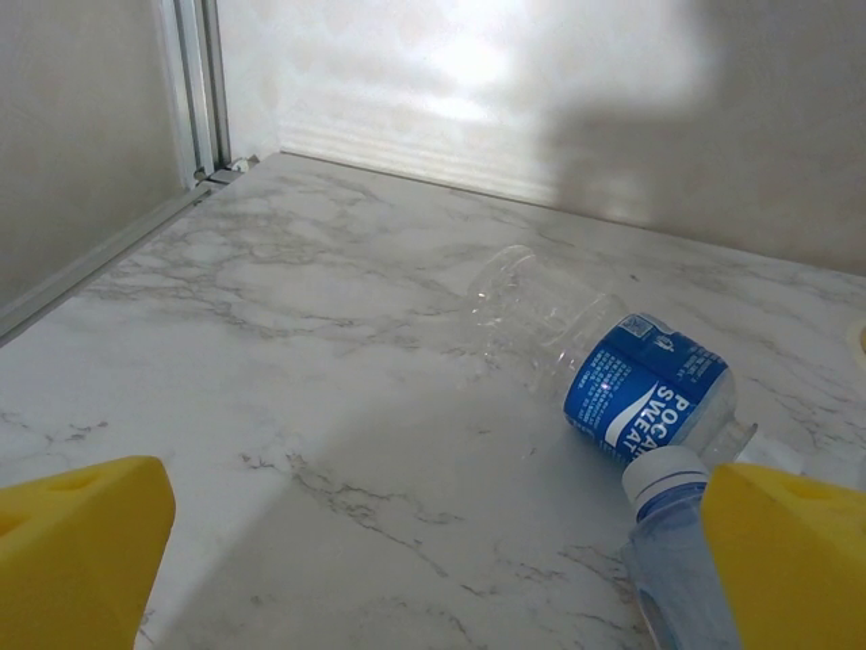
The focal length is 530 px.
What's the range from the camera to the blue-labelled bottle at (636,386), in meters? 0.218 meters
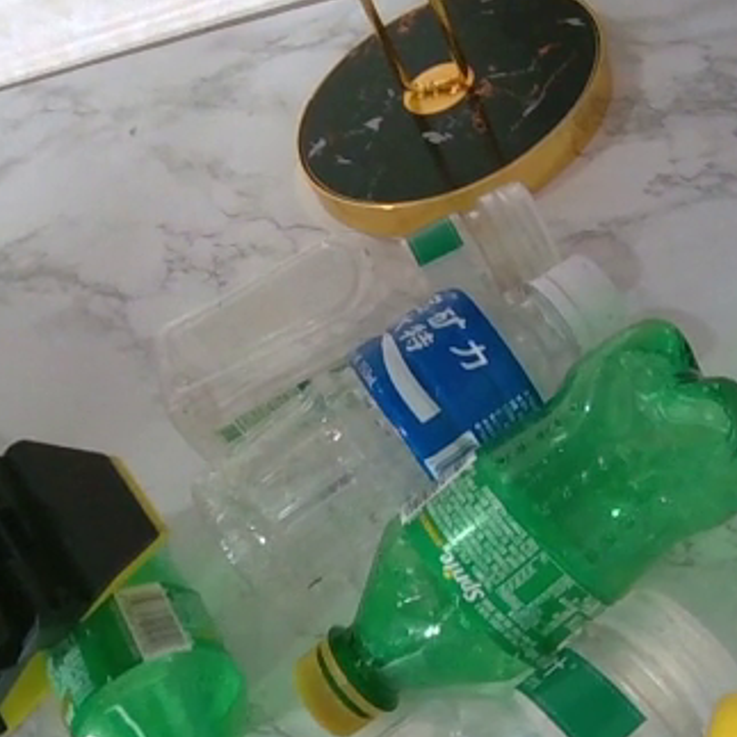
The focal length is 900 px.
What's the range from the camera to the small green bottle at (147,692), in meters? 0.284 meters
